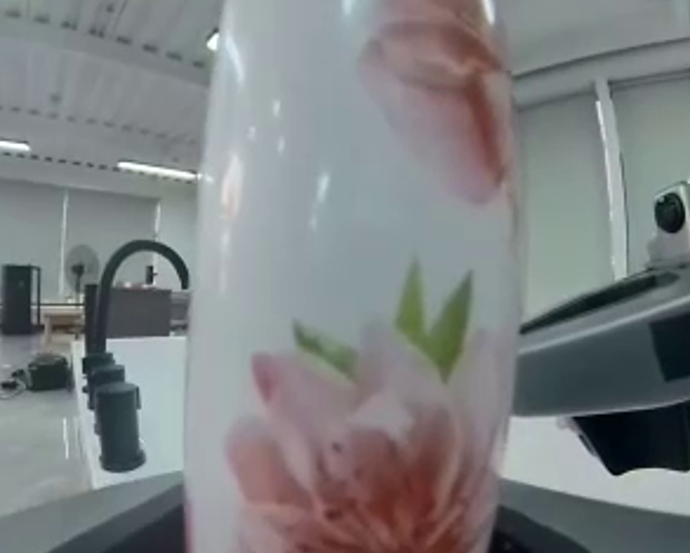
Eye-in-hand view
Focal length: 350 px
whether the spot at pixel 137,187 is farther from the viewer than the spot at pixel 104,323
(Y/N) Y
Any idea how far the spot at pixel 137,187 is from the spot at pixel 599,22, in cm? ~609 cm
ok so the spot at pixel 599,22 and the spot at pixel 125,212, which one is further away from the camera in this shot the spot at pixel 125,212
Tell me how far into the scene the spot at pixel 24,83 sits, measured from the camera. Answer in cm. ~265 cm
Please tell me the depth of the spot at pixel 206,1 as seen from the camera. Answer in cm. ~222 cm
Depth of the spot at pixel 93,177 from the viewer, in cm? ~468 cm
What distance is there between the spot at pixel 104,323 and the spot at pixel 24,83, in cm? ~415 cm
